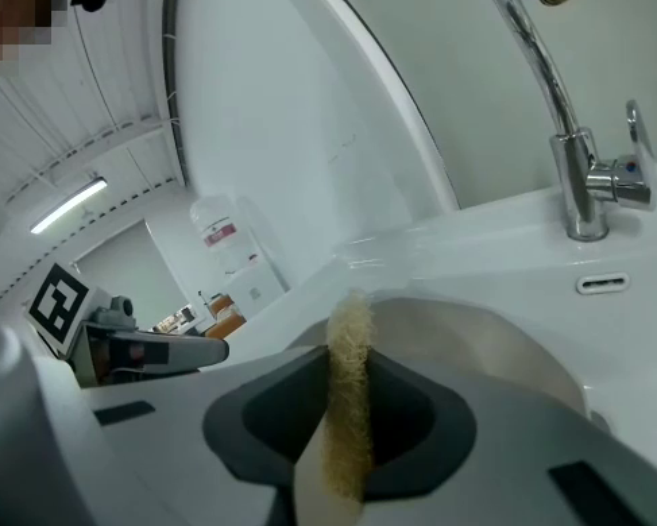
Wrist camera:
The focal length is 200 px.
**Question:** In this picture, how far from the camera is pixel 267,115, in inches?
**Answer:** 19.9 inches or so.

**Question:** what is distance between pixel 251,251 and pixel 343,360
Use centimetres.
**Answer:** 119.0 centimetres

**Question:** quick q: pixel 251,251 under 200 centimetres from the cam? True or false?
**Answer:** True

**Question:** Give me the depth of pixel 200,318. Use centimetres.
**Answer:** Roughly 330.9 centimetres from the viewpoint.

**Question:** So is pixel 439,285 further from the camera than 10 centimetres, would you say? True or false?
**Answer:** True

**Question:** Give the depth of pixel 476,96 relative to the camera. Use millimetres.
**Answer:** Pixel 476,96 sits about 253 millimetres away.

